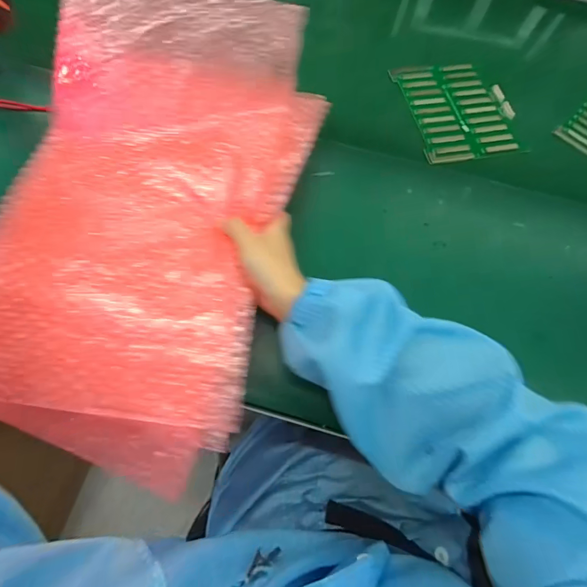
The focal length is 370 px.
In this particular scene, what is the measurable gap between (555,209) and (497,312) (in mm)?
162

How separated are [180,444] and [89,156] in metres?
0.297

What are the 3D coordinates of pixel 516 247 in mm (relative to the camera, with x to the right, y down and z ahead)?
(311, -67, 528)

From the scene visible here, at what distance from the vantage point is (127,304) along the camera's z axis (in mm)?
316

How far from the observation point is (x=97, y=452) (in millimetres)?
319

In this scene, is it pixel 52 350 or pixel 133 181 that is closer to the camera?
pixel 52 350

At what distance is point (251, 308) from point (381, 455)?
168 mm

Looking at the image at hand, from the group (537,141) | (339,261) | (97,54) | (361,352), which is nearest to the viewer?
(361,352)

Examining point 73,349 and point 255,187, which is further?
point 255,187

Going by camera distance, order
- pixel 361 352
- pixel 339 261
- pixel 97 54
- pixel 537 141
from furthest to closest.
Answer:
1. pixel 537 141
2. pixel 339 261
3. pixel 97 54
4. pixel 361 352

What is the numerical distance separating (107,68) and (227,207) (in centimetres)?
18.9

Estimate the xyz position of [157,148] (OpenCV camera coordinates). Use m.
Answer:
(-0.147, -0.157, 0.380)

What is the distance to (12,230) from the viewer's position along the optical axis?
32.5 centimetres

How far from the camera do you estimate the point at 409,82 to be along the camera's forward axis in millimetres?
563

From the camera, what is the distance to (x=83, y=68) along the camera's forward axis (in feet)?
1.165

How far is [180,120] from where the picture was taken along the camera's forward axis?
38.5cm

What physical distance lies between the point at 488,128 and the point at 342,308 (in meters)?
0.429

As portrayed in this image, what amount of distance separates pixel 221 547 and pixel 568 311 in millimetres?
542

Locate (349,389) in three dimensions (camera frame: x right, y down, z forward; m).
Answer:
(0.043, 0.073, 0.300)

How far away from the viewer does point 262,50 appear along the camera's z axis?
1.168 ft

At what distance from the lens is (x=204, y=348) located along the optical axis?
31.4 centimetres

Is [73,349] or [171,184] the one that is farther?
[171,184]

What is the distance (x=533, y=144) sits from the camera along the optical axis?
59.6cm
